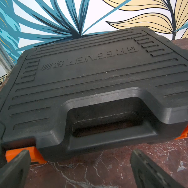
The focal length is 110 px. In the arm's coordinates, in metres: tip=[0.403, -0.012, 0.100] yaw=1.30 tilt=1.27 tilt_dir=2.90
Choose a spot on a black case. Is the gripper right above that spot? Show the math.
Black case: at (92, 77)
Spot straight below the gripper: (86, 175)
Offset right in the image ≈ 0.021 m
Offset up in the image ≈ 0.114 m
Image right, in the arm's axes = (cos(yaw), sin(yaw)) = (cos(1.30), sin(1.30)) = (0.267, 0.964)
Image up, in the arm's axes = (-sin(yaw), cos(yaw)) = (-0.964, 0.267)
Move = offset right × image right + offset up × image up = 0.021 × (0.267, 0.964) + 0.114 × (-0.964, 0.267) = (-0.104, 0.051) m
New position = tip + move = (0.403, -0.012) + (-0.104, 0.051) = (0.299, 0.039) m
Length of the move = √((-0.104)² + 0.051²) = 0.116 m
Lined up (within 0.02 m)? 0.116 ≥ 0.02, so no
